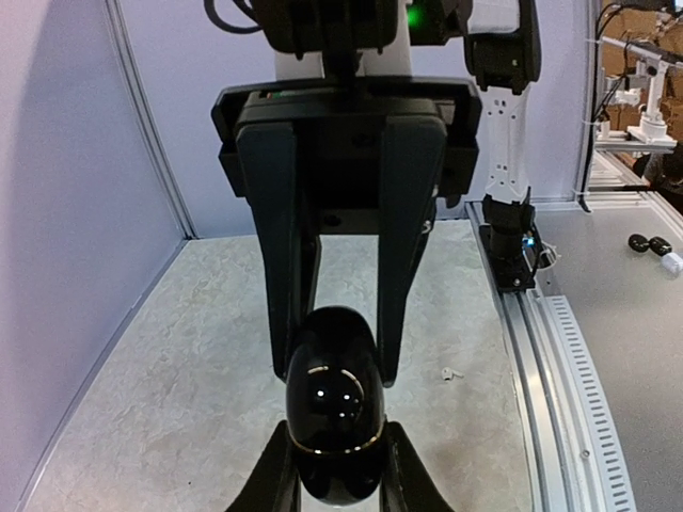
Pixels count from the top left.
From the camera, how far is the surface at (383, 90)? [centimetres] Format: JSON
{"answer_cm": 11.8}

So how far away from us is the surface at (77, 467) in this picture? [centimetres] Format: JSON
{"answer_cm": 39.1}

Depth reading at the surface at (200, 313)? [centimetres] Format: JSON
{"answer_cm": 65.9}

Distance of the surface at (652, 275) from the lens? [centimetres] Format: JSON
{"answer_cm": 50.8}

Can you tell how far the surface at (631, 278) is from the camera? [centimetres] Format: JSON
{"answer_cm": 51.8}

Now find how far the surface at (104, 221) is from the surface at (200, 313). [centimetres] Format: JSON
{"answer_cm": 29.1}

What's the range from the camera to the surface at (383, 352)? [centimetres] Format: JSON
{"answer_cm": 9.8}

